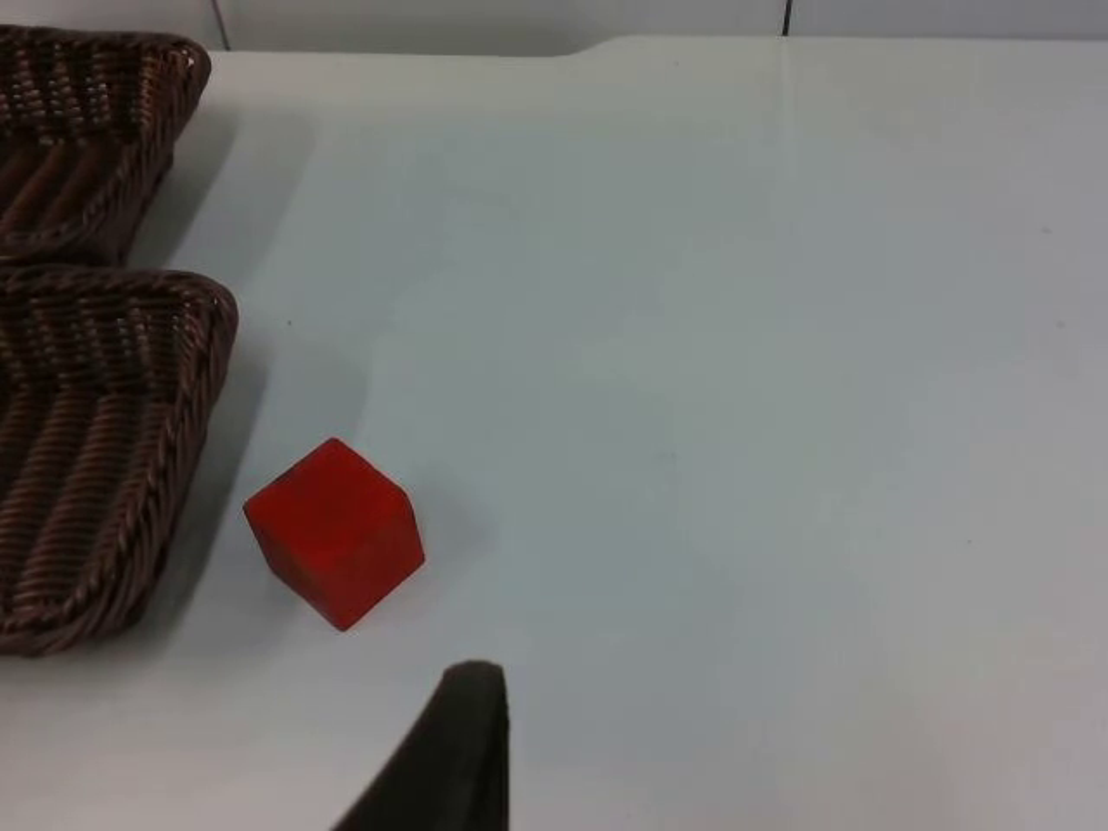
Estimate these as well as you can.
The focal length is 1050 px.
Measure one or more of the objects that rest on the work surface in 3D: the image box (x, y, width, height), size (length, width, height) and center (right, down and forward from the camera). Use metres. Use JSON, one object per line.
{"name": "red cube", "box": [244, 438, 180, 192], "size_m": [0.051, 0.049, 0.051], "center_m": [-0.089, 0.053, 0.435]}

